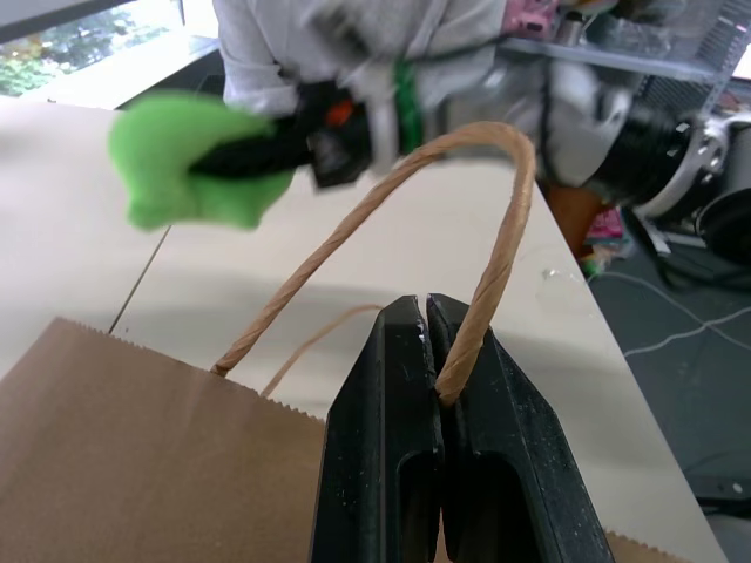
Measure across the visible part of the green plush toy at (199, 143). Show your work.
True size ≈ 7.0 cm
Edges: (199, 97), (201, 222)
Size in pixels = √((201 - 199)² + (222 - 97)²) = 125 px
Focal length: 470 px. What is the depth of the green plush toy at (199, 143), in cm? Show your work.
Distance = focal length × true size / size in pixels = 470 × 7.0 / 125 = 26.3 cm
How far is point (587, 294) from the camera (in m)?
0.43
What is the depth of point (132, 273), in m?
0.37
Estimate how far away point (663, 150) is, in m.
0.27
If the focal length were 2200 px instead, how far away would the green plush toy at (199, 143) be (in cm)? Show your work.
Distance = focal length × true size / size in pixels = 2200 × 7.0 / 125 = 123.2 cm
